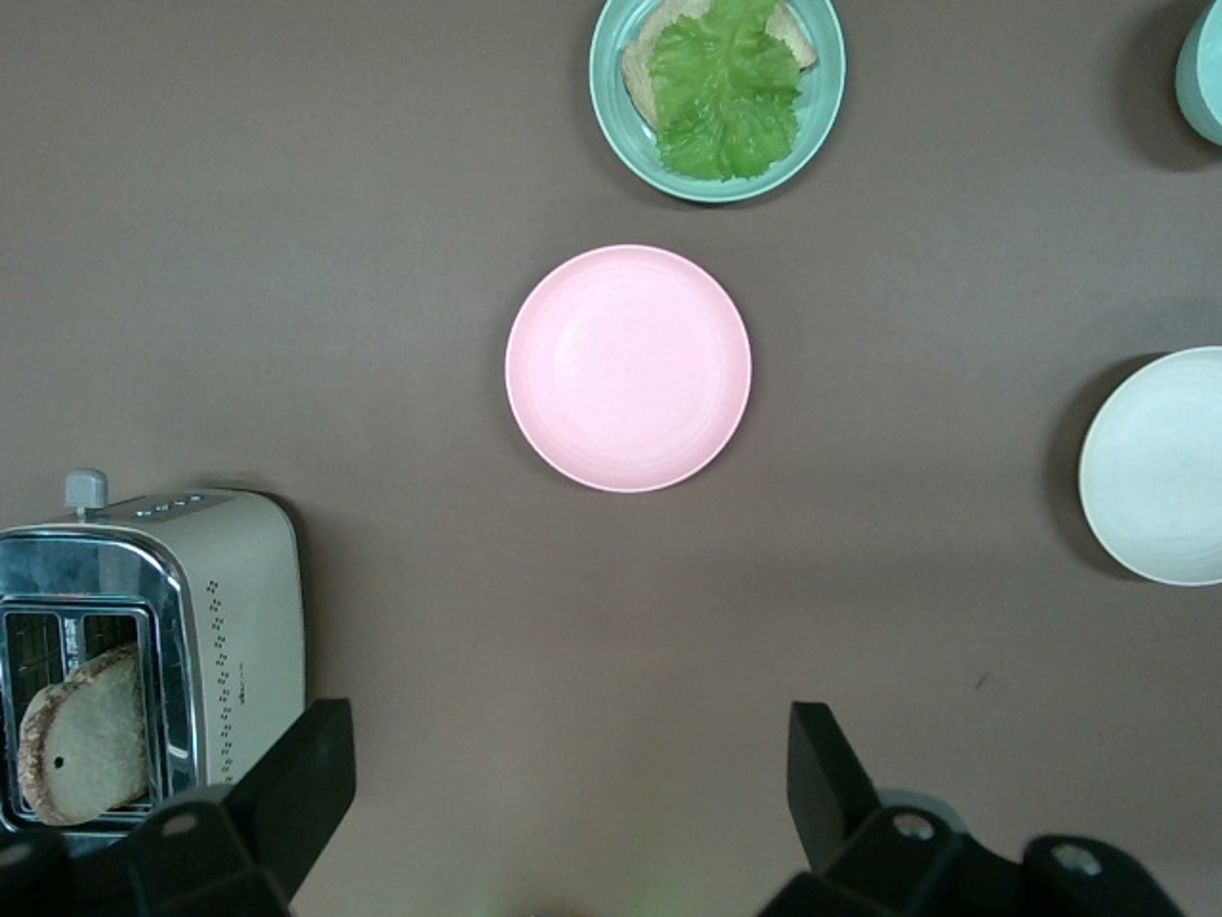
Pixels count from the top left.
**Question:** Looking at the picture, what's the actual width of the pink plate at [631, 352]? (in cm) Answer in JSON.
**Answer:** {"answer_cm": 19.8}

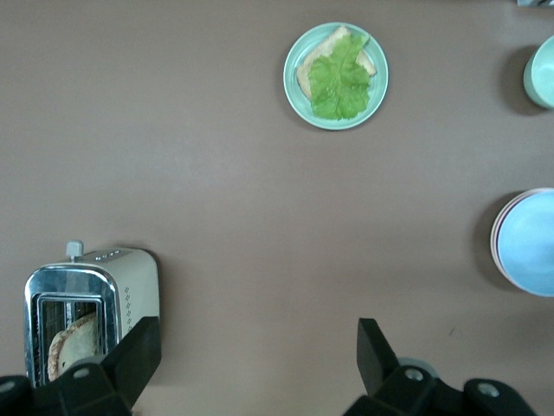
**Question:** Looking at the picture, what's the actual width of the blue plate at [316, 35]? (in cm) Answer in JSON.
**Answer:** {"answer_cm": 20.0}

